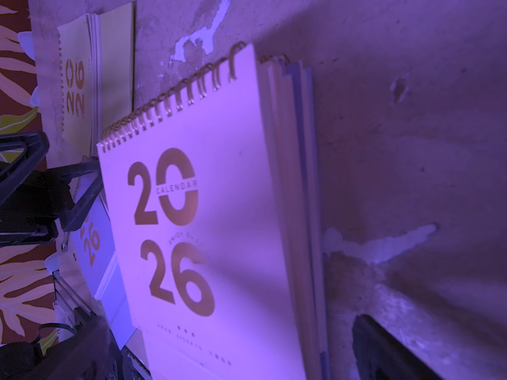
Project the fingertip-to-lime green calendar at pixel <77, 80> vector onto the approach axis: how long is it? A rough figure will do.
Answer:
29 cm
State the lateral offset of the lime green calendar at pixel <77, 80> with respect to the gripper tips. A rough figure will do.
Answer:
left: 21 cm
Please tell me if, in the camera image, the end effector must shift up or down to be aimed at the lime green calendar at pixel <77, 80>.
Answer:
up
